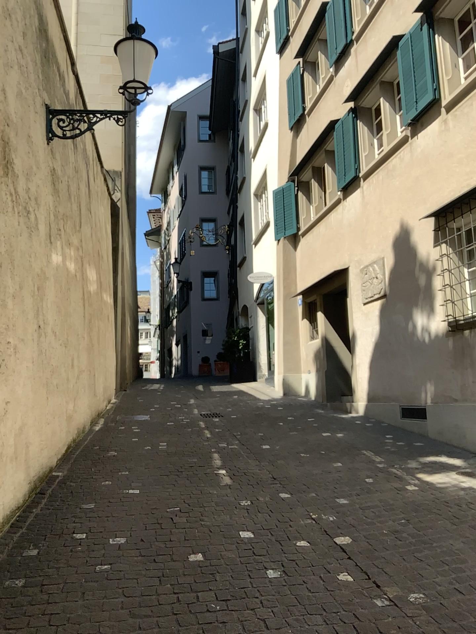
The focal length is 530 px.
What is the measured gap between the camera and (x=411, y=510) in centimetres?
416

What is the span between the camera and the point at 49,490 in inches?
176

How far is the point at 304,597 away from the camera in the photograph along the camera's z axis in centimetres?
288

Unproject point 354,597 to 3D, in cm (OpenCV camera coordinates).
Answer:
(63, 154, 289)

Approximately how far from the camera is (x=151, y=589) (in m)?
2.92

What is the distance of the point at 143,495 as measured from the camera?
4.47m

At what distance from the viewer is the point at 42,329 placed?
470 cm

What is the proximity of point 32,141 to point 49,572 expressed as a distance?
11.5 feet

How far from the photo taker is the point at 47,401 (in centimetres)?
470

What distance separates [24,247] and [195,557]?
2771 mm

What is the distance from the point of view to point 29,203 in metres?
4.52

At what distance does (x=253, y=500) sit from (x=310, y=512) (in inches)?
20.3

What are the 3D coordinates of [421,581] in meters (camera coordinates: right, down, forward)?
(1.05, 1.53, 3.05)

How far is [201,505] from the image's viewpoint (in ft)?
14.0

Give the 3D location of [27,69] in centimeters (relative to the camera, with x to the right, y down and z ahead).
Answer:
(-190, -221, 477)
